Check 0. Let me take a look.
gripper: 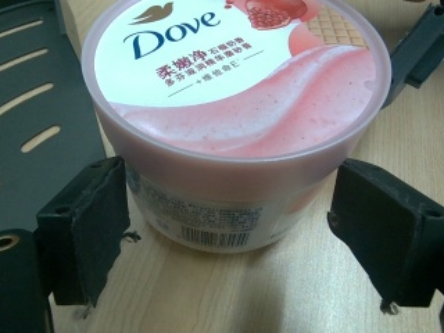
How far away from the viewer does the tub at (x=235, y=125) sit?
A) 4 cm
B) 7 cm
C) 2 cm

B

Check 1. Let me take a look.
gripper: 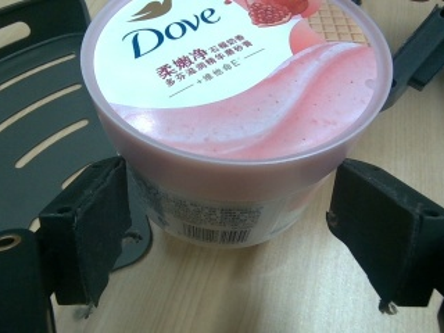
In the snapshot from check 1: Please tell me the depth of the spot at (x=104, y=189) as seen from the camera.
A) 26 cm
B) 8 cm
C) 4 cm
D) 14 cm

B

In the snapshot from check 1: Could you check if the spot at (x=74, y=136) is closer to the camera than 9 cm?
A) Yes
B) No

B

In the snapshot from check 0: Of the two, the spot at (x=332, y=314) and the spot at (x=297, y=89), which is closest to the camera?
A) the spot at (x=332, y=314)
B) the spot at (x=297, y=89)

B

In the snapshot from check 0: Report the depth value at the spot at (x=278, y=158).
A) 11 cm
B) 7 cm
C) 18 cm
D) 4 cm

B

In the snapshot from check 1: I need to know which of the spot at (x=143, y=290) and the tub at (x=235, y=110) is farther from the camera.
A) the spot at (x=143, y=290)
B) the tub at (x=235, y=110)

A

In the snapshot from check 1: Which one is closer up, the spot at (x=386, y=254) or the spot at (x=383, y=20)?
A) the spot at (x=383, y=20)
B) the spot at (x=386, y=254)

B

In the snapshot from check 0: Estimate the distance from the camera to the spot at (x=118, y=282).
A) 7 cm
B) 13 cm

B

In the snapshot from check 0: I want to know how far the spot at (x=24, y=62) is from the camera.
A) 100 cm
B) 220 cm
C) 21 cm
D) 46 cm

C

